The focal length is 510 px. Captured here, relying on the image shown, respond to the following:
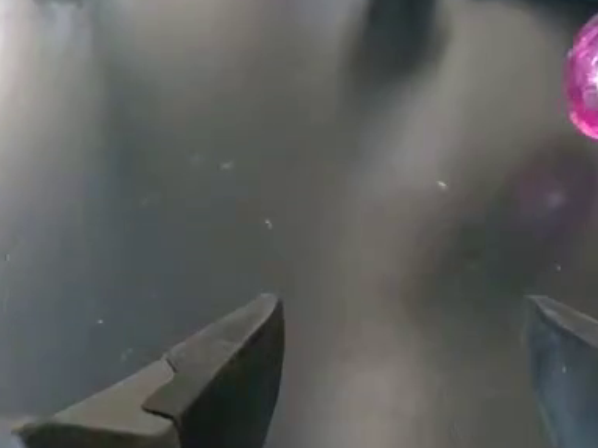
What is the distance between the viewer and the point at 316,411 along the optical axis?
8.40 inches

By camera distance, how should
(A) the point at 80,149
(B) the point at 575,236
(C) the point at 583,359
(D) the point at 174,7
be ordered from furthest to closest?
1. (D) the point at 174,7
2. (A) the point at 80,149
3. (B) the point at 575,236
4. (C) the point at 583,359

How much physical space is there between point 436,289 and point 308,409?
0.082 m

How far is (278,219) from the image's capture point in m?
0.265

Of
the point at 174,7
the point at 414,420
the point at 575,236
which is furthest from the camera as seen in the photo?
the point at 174,7

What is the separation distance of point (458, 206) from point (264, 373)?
0.198 metres

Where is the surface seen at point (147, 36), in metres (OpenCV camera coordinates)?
(-0.096, -0.121, 0.343)

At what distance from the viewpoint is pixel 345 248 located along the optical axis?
25.4cm

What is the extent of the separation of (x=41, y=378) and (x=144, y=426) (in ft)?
0.655

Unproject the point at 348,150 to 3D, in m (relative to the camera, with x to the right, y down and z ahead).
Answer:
(0.029, -0.042, 0.287)

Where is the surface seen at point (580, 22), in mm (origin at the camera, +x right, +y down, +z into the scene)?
(202, -146, 342)

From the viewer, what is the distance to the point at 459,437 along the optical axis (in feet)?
0.668

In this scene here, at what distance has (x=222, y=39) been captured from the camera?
34.0cm

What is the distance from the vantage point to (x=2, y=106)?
0.313 m

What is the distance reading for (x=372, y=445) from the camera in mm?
204

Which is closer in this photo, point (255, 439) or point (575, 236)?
point (255, 439)

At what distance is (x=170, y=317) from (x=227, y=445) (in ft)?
0.558

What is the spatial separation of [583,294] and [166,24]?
0.304 metres

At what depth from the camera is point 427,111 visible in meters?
0.301

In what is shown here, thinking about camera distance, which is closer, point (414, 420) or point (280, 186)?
point (414, 420)

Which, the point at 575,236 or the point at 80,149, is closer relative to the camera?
the point at 575,236

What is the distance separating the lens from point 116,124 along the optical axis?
303 millimetres

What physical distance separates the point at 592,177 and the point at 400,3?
0.183m
